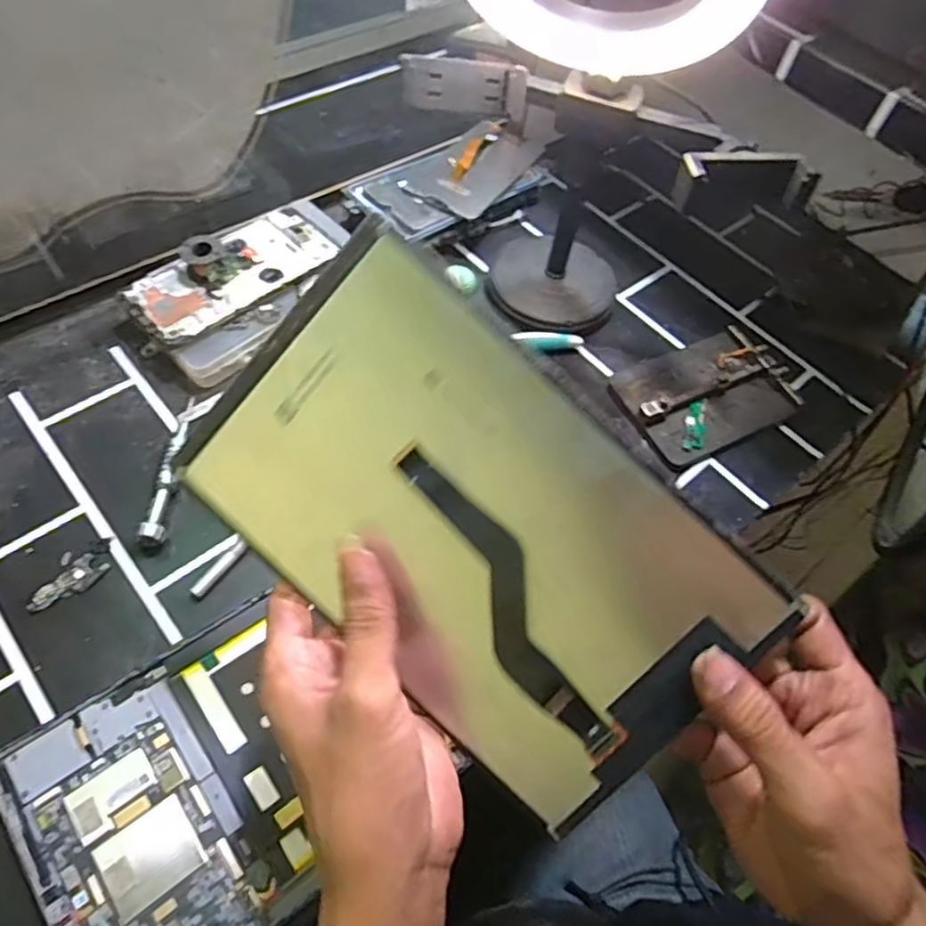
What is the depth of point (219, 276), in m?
0.493
